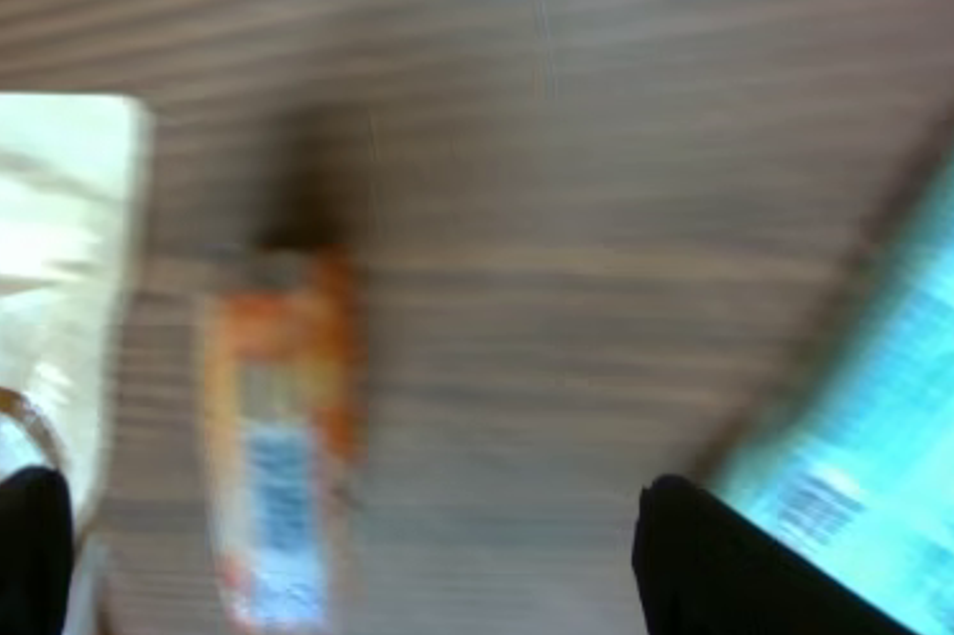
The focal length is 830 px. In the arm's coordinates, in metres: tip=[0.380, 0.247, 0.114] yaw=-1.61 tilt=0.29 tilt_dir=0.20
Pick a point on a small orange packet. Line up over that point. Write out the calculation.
Small orange packet: at (274, 305)
Spot straight below the gripper: (396, 276)
Offset right in the image ≈ -0.022 m
Offset up in the image ≈ 0.005 m (measured parallel to the ground, though from here the point appears below the landing spot)
Image right, in the arm's axes = (cos(yaw), sin(yaw)) = (cos(-1.61), sin(-1.61)) = (-0.039, -0.999)
Image up, in the arm's axes = (-sin(yaw), cos(yaw)) = (0.999, -0.039)
Move = offset right · image right + offset up · image up = -0.022 · (-0.039, -0.999) + 0.005 · (0.999, -0.039) = (0.006, 0.022) m
Target = tip + move = (0.380, 0.247) + (0.006, 0.022) = (0.386, 0.269) m
Length of the move = √(0.006² + 0.022²) = 0.023 m
Already lined up (within 0.02 m)? 0.023 ≥ 0.02, so no
